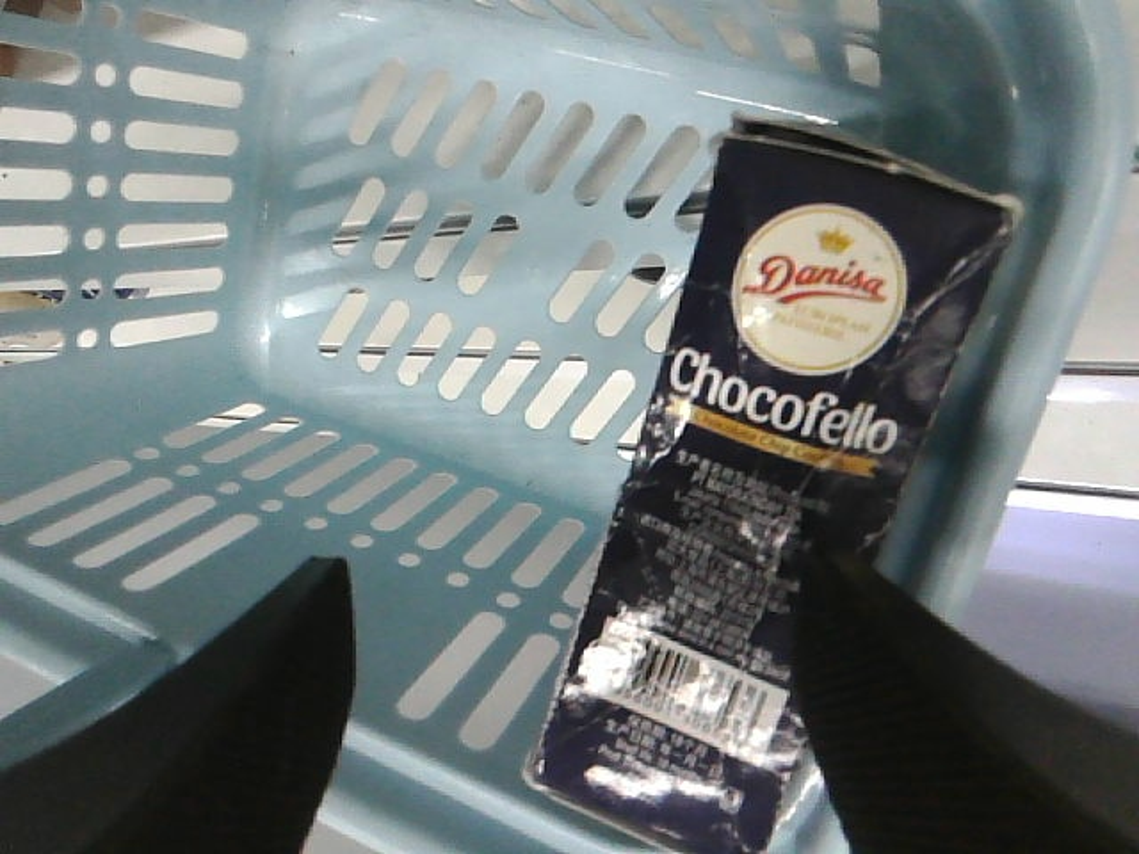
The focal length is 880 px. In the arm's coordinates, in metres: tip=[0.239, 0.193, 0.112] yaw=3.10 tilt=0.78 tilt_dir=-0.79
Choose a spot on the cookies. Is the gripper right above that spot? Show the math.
Cookies: pixel (783, 516)
Where the gripper would land: (646, 604)
Gap right in the picture: about 0.021 m
Gap up in the picture: about 0.014 m
Picture right, in the arm's axes = (cos(yaw), sin(yaw)) = (cos(3.10), sin(3.10)) = (-0.999, 0.042)
Picture up, in the arm's axes = (-sin(yaw), cos(yaw)) = (-0.042, -0.999)
Move = gap right * picture right + gap up * picture up = 0.021 * (-0.999, 0.042) + 0.014 * (-0.042, -0.999) = (-0.022, -0.013) m
New position = tip + move = (0.239, 0.193) + (-0.022, -0.013) = (0.217, 0.180) m
Distance to move = sqrt((-0.022)^2 + (-0.013)^2) = 0.026 m
Lined up (within 0.02 m)? 0.026 >= 0.02, so no
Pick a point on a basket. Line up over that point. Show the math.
Basket: pixel (269, 447)
Where the gripper would land: (646, 604)
Gap right in the picture: about -0.194 m
Gap up in the picture: about 0.035 m
Picture right, in the arm's axes = (cos(yaw), sin(yaw)) = (cos(3.10), sin(3.10)) = (-0.999, 0.042)
Picture up, in the arm's axes = (-sin(yaw), cos(yaw)) = (-0.042, -0.999)
Move = gap right * picture right + gap up * picture up = -0.194 * (-0.999, 0.042) + 0.035 * (-0.042, -0.999) = (0.192, -0.043) m
New position = tip + move = (0.239, 0.193) + (0.192, -0.043) = (0.431, 0.150) m
Distance to move = sqrt(0.192^2 + (-0.043)^2) = 0.197 m
Lined up to begin with (within 0.02 m)? 0.197 >= 0.02, so no
